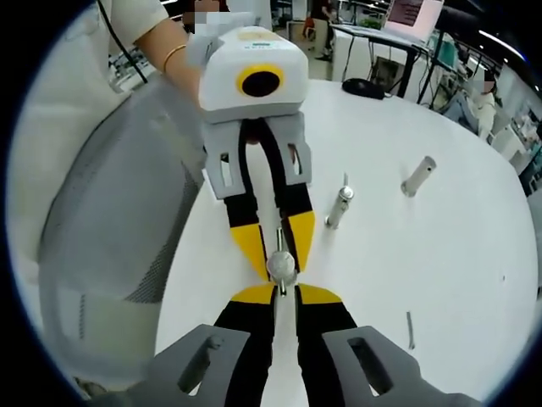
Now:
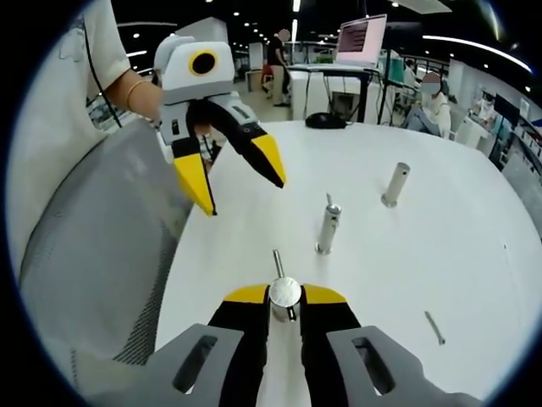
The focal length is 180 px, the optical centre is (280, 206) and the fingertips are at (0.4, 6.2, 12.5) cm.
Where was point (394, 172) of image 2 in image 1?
[420, 164]
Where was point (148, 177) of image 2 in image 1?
[175, 124]
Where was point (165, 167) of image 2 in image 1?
[194, 113]
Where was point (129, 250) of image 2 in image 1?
[151, 196]
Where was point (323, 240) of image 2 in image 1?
[332, 215]
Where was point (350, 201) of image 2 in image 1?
[368, 182]
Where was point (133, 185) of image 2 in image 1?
[158, 134]
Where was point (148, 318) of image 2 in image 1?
[163, 261]
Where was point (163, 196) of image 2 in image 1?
[188, 142]
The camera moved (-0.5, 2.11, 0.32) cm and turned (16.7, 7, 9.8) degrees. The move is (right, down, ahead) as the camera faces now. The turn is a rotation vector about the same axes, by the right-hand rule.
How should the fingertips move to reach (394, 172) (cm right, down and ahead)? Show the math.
Match in image 1: (420, 164)
Lens distortion: too large to triangulate
Depth ≈ 20.1 cm
Right of the camera ≈ 15.2 cm
Down from the camera ≈ -4.5 cm
Offset = (right, down, depth) − fingertips = (15.2, -4.5, 20.1) − (0.4, 6.2, 12.5) = (14.8, -10.7, 7.6) cm
Between the fingers? no
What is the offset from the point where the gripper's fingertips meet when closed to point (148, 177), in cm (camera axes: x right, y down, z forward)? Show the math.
Match in image 1: (175, 124)
Lens distortion: too large to triangulate
Depth ≈ 21.0 cm
Right of the camera ≈ -19.4 cm
Down from the camera ≈ -4.2 cm
Offset = (right, down, depth) − fingertips = (-19.4, -4.2, 21.0) − (0.4, 6.2, 12.5) = (-19.8, -10.4, 8.5) cm
Between the fingers? no
